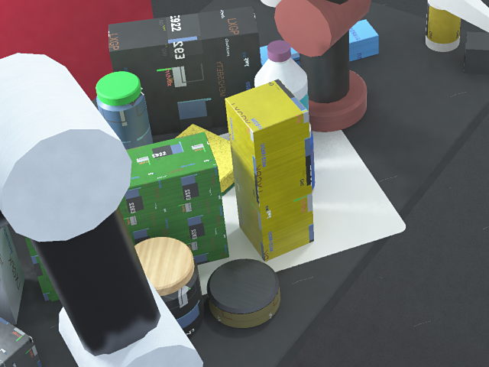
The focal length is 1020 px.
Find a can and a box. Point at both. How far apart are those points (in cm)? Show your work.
Can: pixel (244, 293), depth ≈ 118.0 cm
Box: pixel (189, 64), depth ≈ 137.8 cm
Difference across the image ≈ 29.6 cm
Depth difference = 137.8 - 118.0 = 19.8 cm
Distance = √(difference across the image² + depth difference²) = √(29.6² + 19.8²) = 35.6 cm
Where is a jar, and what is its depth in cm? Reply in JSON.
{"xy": [124, 108], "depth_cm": 132.2}
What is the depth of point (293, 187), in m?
1.20
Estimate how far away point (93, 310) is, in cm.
90.8
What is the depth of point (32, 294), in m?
1.25
